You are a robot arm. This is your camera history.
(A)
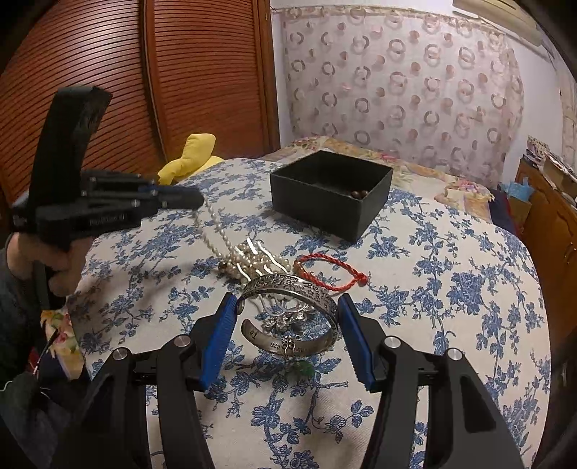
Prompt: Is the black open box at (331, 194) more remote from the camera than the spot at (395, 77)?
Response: No.

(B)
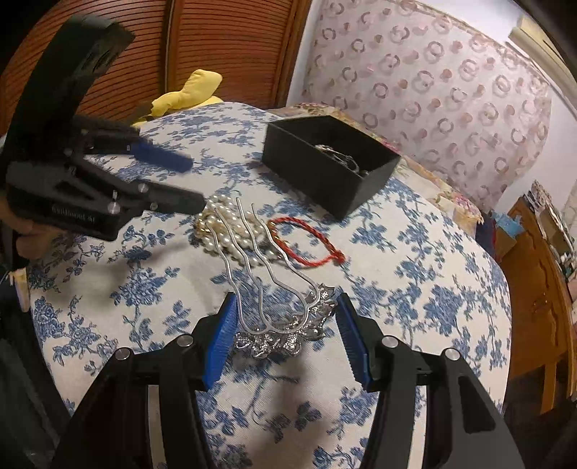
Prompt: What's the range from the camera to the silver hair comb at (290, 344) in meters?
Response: 0.112 meters.

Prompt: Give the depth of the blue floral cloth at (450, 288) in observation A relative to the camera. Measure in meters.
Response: 0.186 meters.

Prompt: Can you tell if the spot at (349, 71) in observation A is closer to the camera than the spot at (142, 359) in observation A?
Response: No.

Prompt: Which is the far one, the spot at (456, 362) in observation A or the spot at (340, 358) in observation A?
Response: The spot at (340, 358) in observation A.

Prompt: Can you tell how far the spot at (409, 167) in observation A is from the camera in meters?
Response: 1.108 meters.

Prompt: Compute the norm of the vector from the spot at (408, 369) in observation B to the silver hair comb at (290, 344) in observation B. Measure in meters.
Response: 0.067 meters.

